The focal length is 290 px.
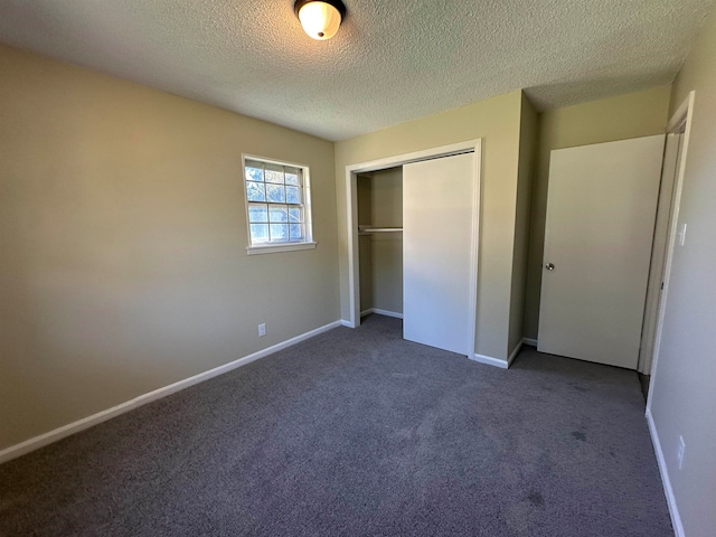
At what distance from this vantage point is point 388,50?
5.85ft

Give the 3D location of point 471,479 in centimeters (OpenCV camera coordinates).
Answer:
(62, 114, 157)

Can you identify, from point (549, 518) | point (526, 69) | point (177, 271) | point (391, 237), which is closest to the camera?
point (549, 518)

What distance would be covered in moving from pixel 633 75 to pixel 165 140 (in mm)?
3638

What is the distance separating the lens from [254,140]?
289 centimetres

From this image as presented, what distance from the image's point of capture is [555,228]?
9.43ft

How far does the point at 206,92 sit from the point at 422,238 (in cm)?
236

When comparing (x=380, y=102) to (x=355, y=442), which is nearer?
(x=355, y=442)

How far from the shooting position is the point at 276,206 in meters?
3.23

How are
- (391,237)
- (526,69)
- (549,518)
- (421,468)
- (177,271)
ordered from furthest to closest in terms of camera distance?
1. (391,237)
2. (177,271)
3. (526,69)
4. (421,468)
5. (549,518)

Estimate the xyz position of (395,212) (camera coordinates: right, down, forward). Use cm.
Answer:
(55, -83, 427)

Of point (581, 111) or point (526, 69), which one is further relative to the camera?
point (581, 111)

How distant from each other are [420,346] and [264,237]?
2.13m

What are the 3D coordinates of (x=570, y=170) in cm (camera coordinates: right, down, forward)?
(202, -93, 275)

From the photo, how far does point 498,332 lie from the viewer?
2.76 m

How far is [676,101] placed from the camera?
2182 millimetres

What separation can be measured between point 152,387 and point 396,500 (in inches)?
81.8

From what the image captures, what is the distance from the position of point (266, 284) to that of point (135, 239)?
1224 millimetres

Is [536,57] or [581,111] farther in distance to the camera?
[581,111]

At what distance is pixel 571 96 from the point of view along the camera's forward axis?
2559 millimetres

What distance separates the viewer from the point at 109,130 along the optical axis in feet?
6.67

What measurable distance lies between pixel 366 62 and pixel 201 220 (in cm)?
184

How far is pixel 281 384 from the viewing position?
8.41 ft
